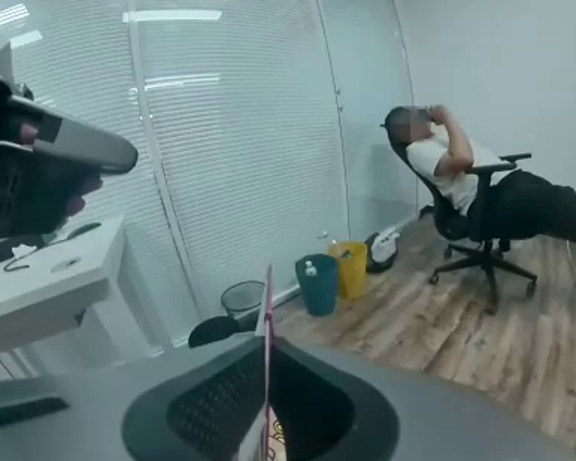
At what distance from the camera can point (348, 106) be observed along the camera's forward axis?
1291 millimetres

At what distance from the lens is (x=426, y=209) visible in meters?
2.159

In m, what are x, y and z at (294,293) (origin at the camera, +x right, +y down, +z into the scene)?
(0.042, 0.376, 1.324)

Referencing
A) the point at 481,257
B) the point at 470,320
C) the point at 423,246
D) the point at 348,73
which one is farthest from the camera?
the point at 423,246

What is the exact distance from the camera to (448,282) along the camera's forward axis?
3.837ft

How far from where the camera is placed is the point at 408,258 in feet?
4.901

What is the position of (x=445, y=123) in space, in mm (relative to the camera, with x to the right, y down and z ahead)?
(797, -535, 949)

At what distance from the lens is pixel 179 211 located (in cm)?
87.1

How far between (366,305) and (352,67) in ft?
4.787

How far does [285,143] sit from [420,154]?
71.5 cm

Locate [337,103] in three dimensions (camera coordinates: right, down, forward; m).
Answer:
(0.308, -0.762, 1.241)

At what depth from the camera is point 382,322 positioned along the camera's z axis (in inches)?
39.71

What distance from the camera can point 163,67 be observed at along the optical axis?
0.700 meters

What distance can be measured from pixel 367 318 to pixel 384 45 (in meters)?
1.950

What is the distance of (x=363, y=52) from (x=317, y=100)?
25.13 inches

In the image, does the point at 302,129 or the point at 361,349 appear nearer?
the point at 361,349

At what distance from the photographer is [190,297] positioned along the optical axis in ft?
3.185

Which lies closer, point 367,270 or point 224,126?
point 224,126

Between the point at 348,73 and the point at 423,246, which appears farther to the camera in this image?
the point at 423,246

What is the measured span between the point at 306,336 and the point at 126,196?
39.18 inches

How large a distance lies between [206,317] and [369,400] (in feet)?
3.716

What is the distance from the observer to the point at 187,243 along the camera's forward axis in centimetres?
91.7

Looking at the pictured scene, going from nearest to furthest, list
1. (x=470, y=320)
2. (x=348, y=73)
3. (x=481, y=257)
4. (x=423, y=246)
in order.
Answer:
(x=470, y=320), (x=481, y=257), (x=348, y=73), (x=423, y=246)
